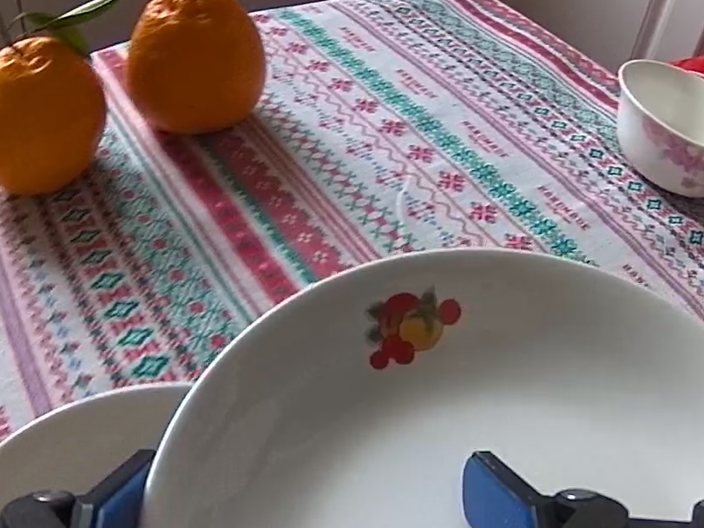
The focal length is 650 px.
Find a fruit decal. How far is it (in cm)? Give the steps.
Position in the image: (411, 323)
Edge pixels: (406, 293), (418, 351)
Apparent size = √((418 − 406)² + (351 − 293)²) = 59 px
Physical size ≈ 1.5 cm
Distance = focal length × physical size ÷ apparent size = 650 × 1.5 ÷ 59 = 16.5 cm
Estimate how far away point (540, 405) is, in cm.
16.8
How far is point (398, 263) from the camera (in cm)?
16.8
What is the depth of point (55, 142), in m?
0.298
